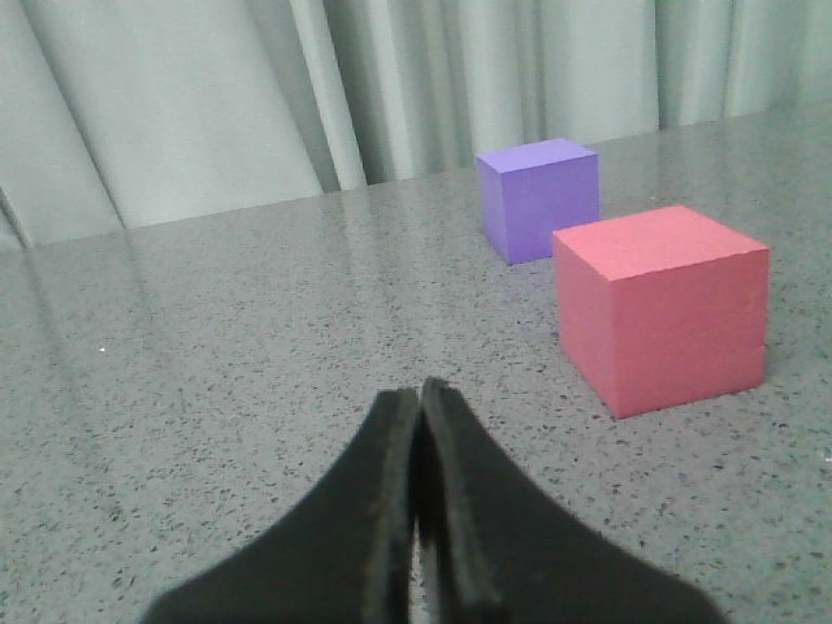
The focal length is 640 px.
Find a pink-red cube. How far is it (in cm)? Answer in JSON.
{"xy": [663, 306], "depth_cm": 22.7}
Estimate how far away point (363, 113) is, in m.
0.64
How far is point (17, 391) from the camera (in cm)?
34.6
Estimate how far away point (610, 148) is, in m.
0.62
